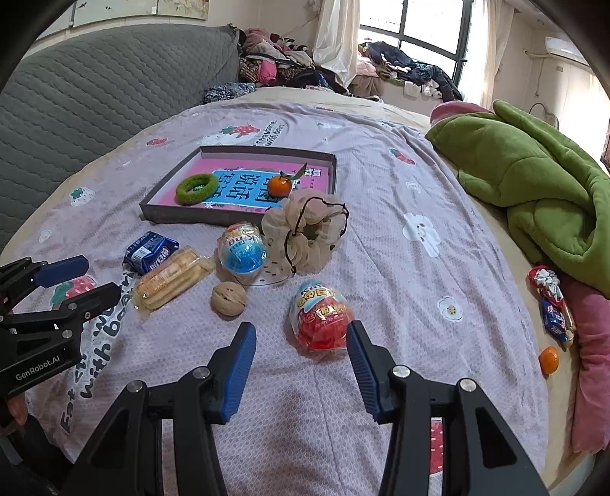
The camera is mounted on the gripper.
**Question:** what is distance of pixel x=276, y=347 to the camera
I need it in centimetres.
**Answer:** 20 cm

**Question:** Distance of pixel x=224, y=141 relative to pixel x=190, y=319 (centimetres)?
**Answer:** 49 cm

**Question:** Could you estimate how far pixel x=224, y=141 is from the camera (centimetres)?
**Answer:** 51 cm

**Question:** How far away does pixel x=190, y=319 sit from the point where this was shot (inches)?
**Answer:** 8 in

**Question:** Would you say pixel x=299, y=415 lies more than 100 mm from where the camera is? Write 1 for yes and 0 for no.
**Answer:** 1

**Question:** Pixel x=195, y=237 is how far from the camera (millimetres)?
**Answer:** 290 mm

